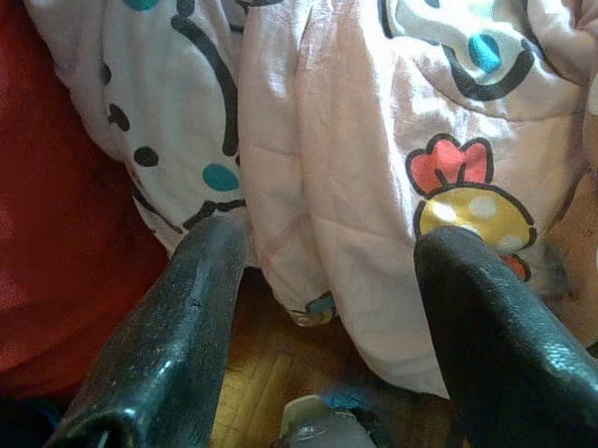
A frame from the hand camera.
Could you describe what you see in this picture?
A pale pink fabric with cartoon prints hangs in folds, with something red on the left and part of the floor showing below.
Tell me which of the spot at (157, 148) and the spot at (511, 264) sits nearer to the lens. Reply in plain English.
The spot at (511, 264) is nearer.
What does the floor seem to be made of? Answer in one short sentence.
It seems to be made of wood.
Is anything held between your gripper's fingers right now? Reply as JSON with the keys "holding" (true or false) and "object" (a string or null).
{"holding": false, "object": null}
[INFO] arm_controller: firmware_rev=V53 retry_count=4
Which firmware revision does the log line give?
V53
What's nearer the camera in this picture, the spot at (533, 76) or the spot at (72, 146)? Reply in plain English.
Closer: the spot at (533, 76)
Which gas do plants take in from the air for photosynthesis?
Carbon dioxide
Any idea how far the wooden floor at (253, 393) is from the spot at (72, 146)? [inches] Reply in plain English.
Estimated: 17 in.
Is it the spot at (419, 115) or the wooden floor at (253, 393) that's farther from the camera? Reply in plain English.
The wooden floor at (253, 393), it's more distant.
